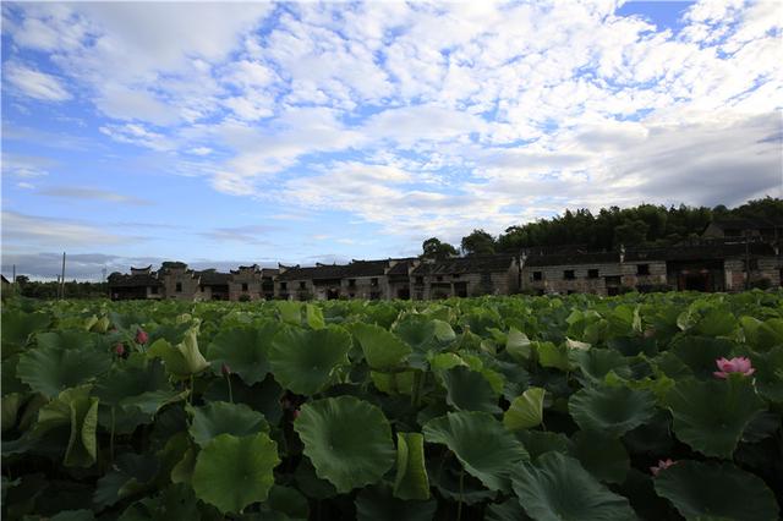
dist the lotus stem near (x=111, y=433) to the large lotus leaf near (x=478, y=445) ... 183.4 cm
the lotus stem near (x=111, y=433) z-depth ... 365.4 cm
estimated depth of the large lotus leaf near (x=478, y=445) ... 362.9 cm
